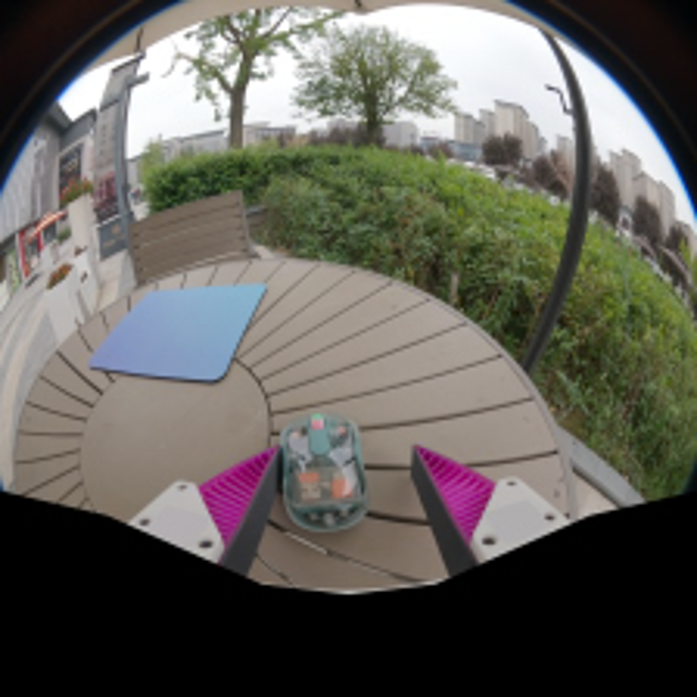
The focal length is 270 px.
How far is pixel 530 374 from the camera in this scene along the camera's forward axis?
27.49 inches

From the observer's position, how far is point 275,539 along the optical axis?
14.9cm

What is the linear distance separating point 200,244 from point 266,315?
0.74 meters

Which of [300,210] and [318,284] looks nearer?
[318,284]

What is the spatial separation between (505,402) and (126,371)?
1.473 feet

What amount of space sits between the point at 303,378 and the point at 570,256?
0.64 meters

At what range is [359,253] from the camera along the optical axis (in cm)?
200.9

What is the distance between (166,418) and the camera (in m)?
0.22

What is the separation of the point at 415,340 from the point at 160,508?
0.995 ft

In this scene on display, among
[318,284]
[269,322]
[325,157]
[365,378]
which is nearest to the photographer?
[365,378]

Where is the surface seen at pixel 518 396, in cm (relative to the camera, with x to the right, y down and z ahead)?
(18.4, 5.4, 25.2)

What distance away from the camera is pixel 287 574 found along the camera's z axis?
129 mm

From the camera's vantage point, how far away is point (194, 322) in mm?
338

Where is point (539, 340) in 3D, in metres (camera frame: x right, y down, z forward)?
(0.527, -0.019, 0.616)

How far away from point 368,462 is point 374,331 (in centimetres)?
17.3

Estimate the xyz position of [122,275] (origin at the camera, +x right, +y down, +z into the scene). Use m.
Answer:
(-2.823, -0.901, 2.393)

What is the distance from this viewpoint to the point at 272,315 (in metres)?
0.36

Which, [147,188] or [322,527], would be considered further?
[147,188]

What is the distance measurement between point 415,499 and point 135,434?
26.8cm

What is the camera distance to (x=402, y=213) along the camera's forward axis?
1721mm

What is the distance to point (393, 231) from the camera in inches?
70.20

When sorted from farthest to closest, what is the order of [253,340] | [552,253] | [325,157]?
[325,157], [552,253], [253,340]
